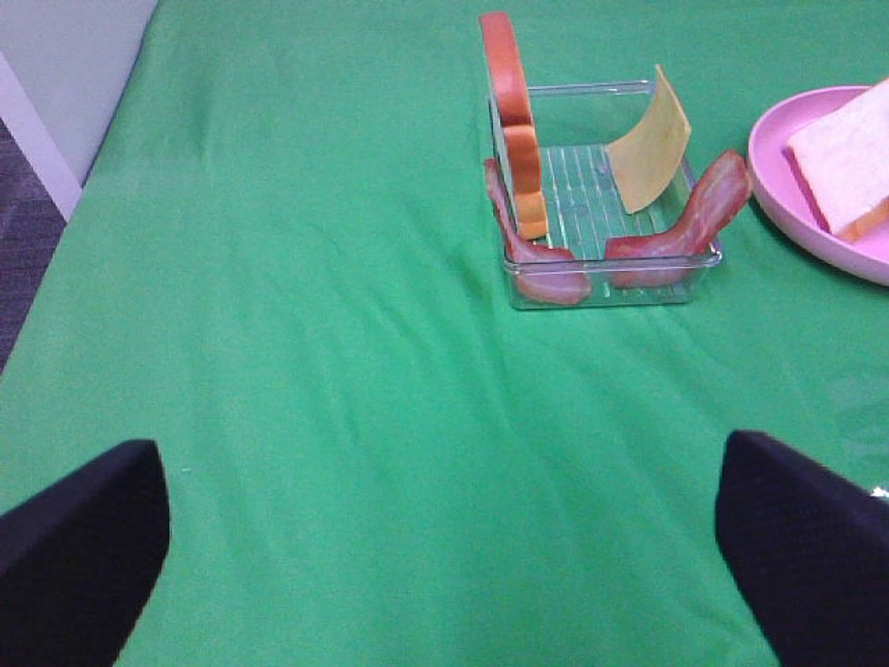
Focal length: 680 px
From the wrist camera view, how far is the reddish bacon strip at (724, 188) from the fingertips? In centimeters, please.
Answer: 35.9
